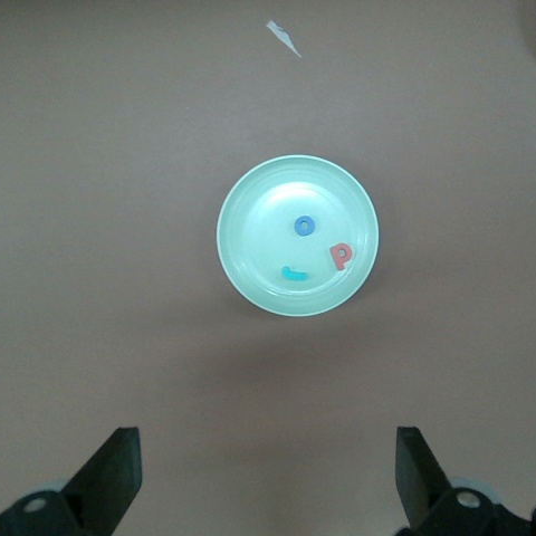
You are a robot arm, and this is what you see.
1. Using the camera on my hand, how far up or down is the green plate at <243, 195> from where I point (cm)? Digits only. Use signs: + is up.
12.4
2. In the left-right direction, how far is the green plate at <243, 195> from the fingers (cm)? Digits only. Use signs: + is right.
-5.6
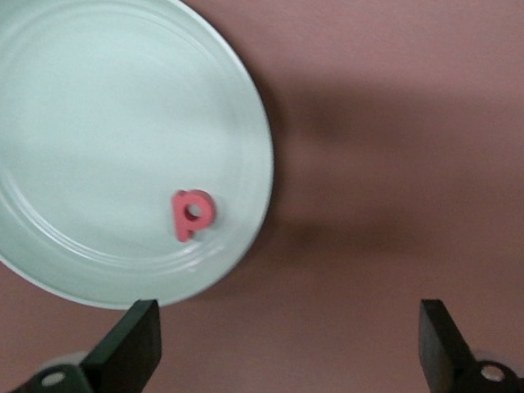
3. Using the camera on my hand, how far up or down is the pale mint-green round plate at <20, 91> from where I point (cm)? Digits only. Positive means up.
8.4
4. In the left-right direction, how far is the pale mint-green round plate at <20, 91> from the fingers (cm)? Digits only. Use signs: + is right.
-16.9
